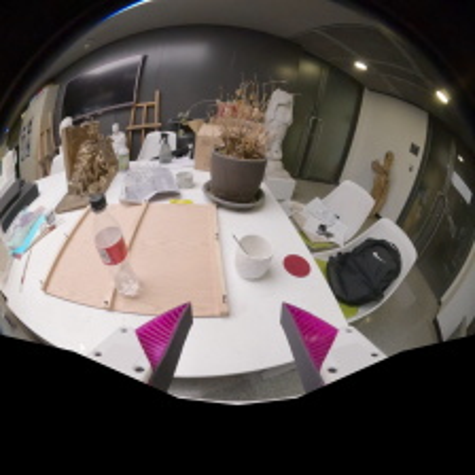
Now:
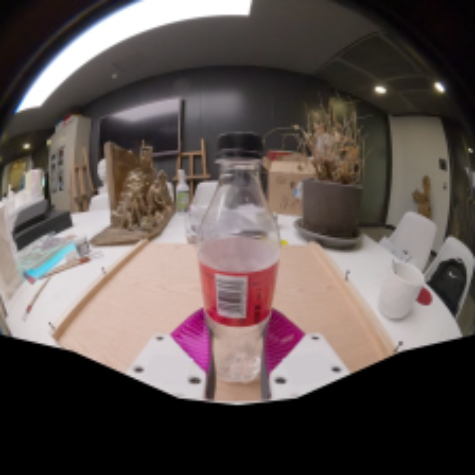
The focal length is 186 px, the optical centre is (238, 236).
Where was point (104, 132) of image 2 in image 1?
[69, 93]
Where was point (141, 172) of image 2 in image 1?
[89, 145]
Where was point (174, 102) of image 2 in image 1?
[136, 58]
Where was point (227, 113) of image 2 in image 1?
[187, 66]
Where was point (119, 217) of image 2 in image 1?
[73, 186]
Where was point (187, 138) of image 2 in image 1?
[144, 90]
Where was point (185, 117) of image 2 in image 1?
[144, 71]
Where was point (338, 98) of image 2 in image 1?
[310, 61]
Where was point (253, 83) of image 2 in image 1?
[219, 40]
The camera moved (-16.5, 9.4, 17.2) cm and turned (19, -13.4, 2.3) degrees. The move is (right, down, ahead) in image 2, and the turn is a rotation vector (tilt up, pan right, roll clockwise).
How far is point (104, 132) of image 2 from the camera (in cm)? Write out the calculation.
Match in image 1: (69, 93)
Lens distortion: too large to triangulate
Depth ≈ 202.3 cm
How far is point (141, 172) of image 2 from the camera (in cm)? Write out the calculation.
Match in image 1: (89, 145)
Lens distortion: too large to triangulate
Depth ≈ 71.7 cm
